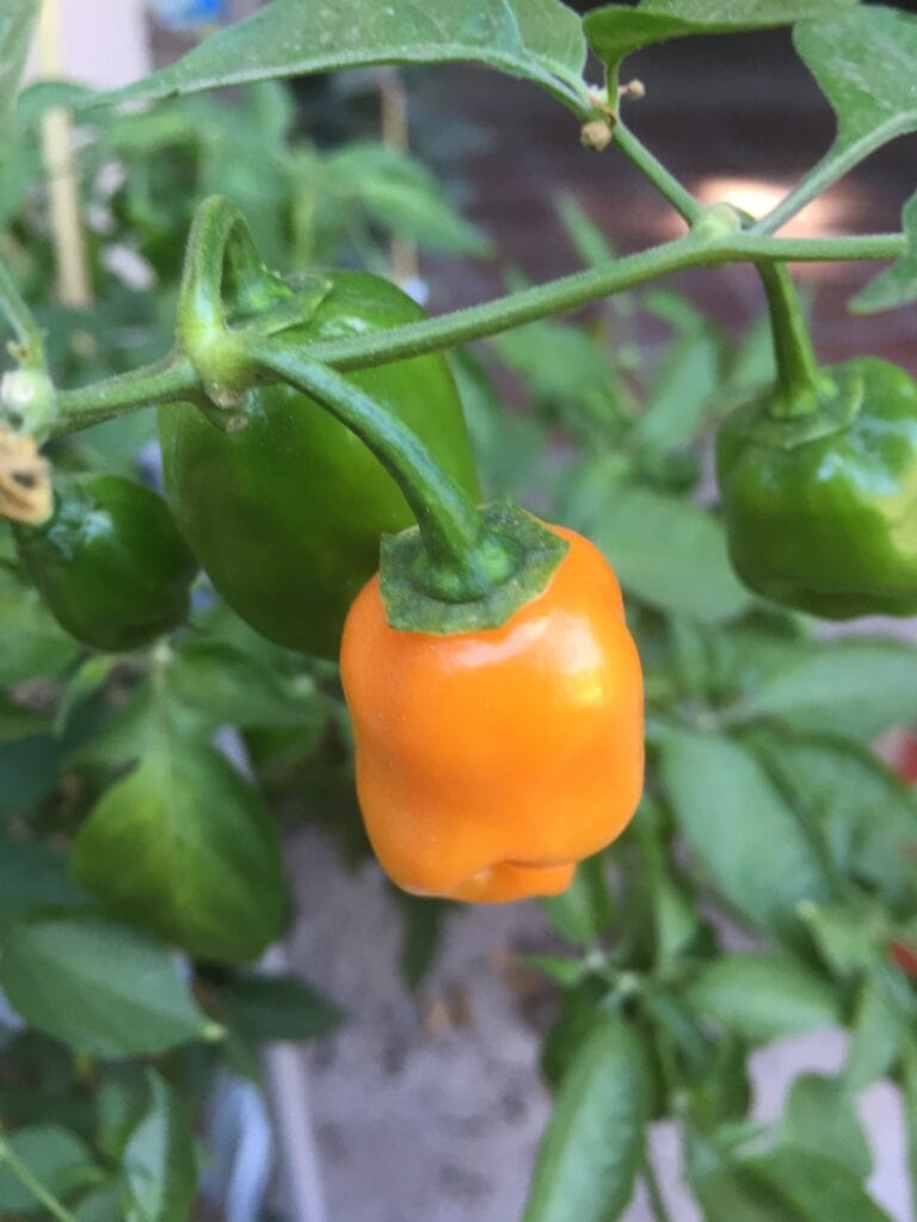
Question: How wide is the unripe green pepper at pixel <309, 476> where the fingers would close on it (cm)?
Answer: Approx. 4.5 centimeters.

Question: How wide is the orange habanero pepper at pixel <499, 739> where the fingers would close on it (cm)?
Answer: Approx. 4.1 centimeters.

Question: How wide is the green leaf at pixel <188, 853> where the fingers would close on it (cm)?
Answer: Approx. 3.8 centimeters.

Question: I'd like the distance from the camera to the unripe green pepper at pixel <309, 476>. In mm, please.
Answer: Approx. 222 millimeters.

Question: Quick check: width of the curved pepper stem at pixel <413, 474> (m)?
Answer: Approx. 0.005 meters.

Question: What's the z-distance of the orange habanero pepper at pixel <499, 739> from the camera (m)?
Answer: Approx. 0.207 meters.

